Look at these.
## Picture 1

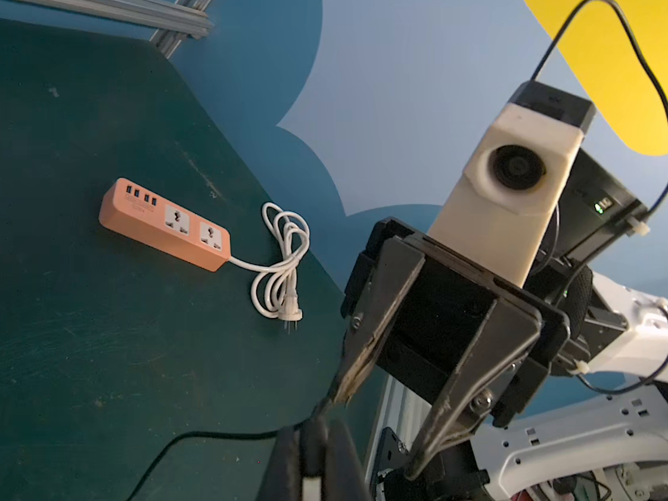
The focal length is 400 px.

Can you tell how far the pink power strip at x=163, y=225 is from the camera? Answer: Approximately 44.6 cm
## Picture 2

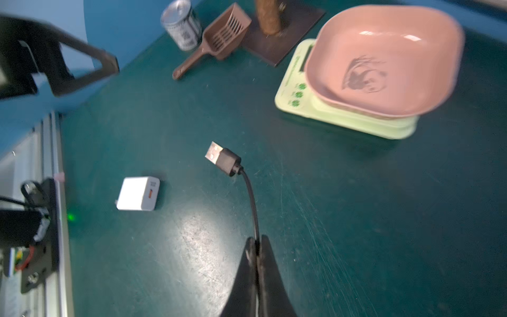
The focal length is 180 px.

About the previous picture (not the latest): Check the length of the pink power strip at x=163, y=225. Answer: Approximately 15.5 cm
